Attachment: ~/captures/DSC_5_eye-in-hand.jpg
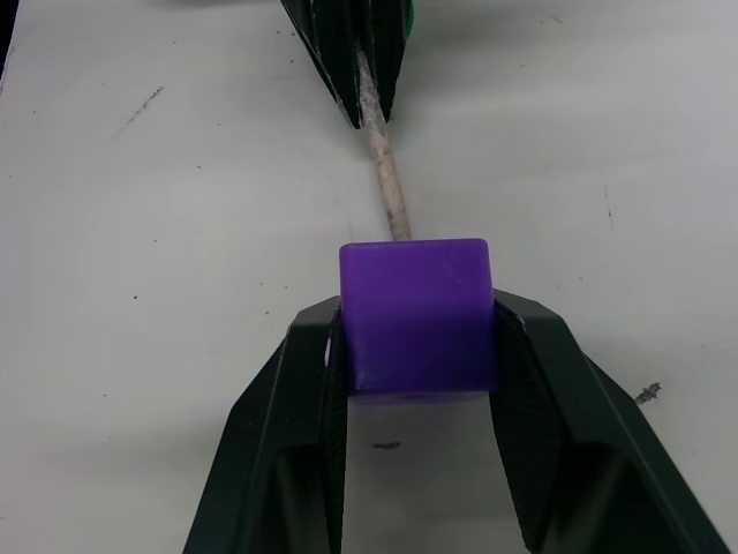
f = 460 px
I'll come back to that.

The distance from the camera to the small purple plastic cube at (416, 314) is 79mm.
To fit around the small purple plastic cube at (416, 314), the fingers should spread 26mm.
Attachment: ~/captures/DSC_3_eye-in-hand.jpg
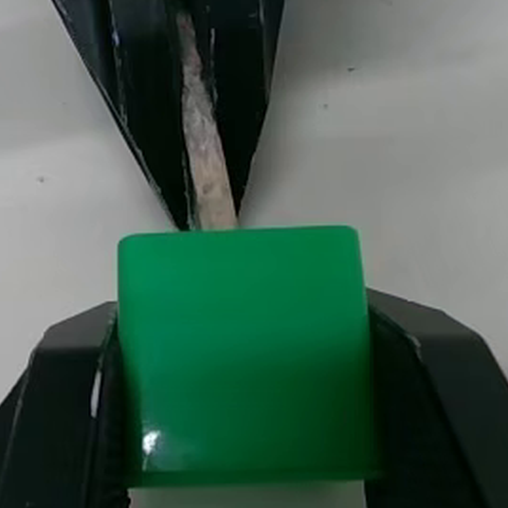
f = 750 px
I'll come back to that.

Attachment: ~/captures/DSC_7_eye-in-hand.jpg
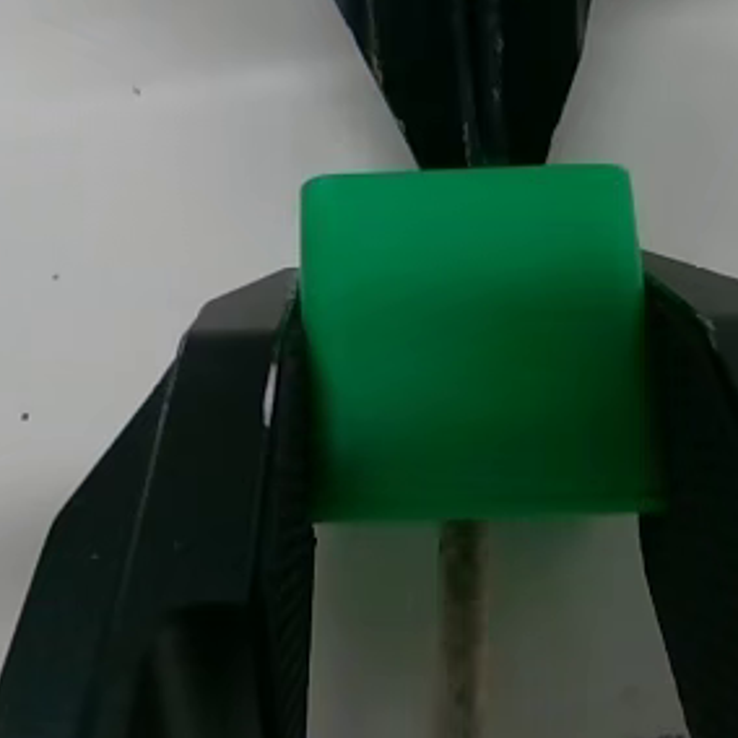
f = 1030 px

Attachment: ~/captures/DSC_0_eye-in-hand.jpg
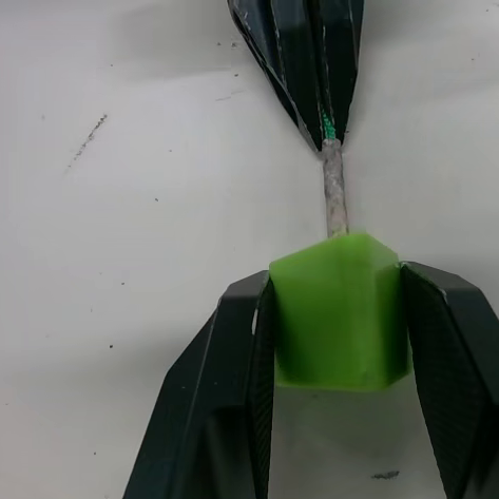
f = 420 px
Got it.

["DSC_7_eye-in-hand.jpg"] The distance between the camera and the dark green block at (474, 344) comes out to 80mm.
